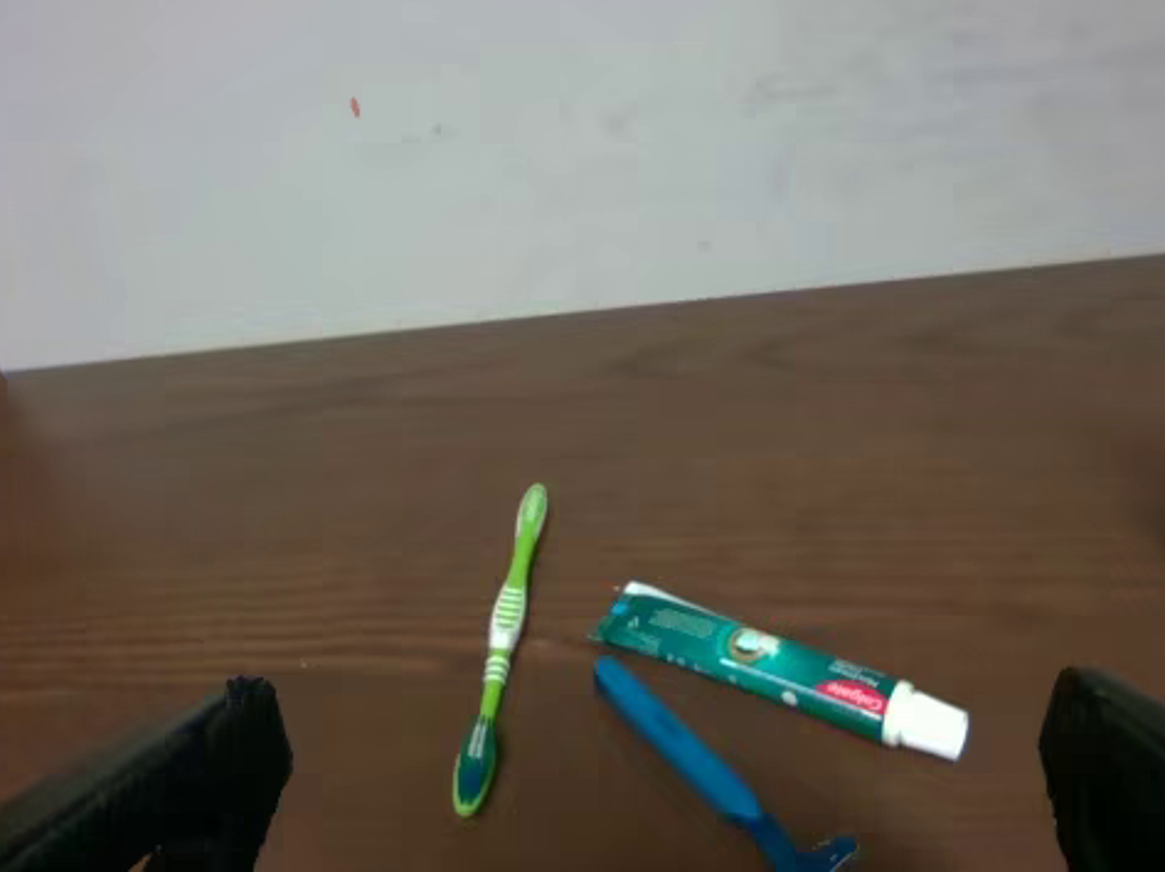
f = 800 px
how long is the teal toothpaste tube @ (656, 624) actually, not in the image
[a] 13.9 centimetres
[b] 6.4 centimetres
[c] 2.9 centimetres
a
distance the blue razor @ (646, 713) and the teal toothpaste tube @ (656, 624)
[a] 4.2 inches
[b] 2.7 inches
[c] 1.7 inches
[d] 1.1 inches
c
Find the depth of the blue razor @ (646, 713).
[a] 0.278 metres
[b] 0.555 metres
a
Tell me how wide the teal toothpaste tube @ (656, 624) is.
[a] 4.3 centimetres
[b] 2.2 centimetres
b
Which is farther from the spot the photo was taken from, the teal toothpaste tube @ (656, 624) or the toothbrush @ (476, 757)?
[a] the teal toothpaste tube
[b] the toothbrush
a
